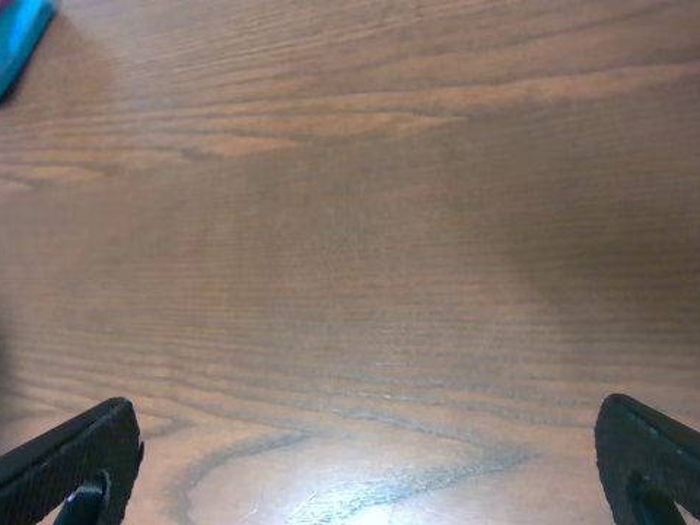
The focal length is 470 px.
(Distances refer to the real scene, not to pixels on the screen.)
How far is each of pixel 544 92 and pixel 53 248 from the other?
1.235 ft

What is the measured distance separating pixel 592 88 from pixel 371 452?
22.6cm

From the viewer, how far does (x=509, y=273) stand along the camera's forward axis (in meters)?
0.240

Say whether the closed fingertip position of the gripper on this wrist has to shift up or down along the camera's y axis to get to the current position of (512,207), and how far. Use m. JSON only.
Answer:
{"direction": "up", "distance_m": 0.063}

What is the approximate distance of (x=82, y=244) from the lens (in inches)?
14.58

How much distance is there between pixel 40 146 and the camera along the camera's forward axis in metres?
0.428

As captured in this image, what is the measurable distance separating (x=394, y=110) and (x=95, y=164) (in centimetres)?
25.7

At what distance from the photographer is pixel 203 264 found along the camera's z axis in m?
0.318

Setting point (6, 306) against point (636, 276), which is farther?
point (6, 306)

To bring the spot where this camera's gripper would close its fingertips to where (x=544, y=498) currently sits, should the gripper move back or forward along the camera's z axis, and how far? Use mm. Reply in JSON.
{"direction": "forward", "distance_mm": 112}

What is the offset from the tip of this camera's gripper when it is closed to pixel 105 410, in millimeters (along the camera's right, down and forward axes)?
(-46, -7, -8)

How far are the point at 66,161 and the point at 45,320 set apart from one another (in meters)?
0.139

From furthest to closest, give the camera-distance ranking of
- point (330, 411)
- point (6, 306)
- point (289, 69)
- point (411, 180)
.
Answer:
point (6, 306) > point (289, 69) > point (411, 180) > point (330, 411)

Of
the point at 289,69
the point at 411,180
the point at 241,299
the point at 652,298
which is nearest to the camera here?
the point at 652,298

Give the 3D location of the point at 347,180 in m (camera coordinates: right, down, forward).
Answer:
(-0.001, -0.051, 0.293)

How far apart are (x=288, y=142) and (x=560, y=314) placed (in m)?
0.201

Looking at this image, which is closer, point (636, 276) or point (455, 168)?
point (636, 276)

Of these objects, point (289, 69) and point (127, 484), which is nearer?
point (127, 484)

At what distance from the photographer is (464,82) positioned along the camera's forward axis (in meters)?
0.281

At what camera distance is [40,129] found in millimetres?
437

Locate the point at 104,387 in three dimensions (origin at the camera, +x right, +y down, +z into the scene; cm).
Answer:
(-16.5, 8.4, 32.2)

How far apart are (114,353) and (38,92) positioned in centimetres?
29.3

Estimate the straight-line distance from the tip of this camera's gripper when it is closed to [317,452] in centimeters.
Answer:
17.2

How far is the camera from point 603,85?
24.8 centimetres

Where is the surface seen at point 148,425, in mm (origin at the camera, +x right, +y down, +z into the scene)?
(-127, 102, 299)

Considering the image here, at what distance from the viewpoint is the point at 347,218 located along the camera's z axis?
0.936ft

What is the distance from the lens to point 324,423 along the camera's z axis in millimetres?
255
